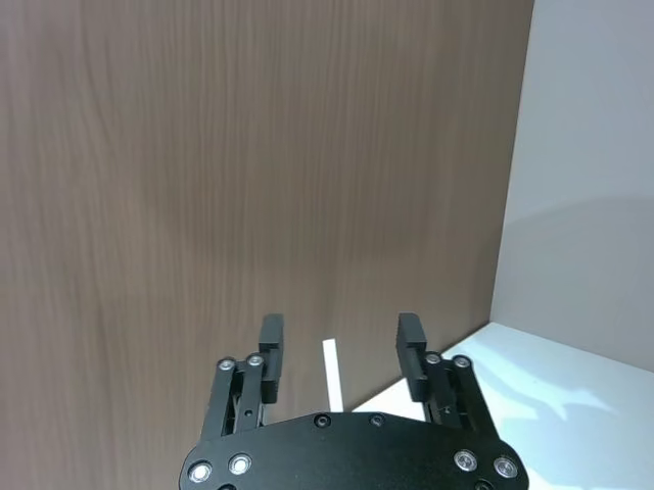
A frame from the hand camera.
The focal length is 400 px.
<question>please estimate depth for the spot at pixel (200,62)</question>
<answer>24.8 centimetres</answer>
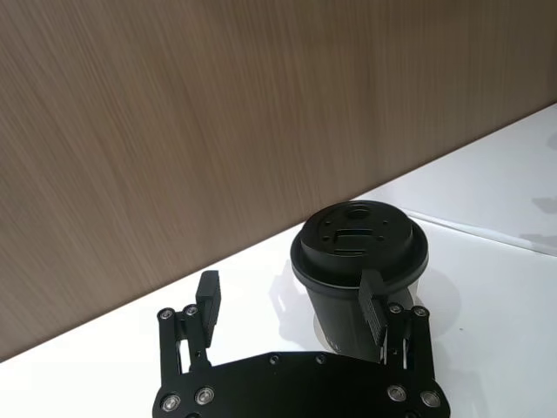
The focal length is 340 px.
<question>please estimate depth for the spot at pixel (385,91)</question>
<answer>39.6 centimetres</answer>
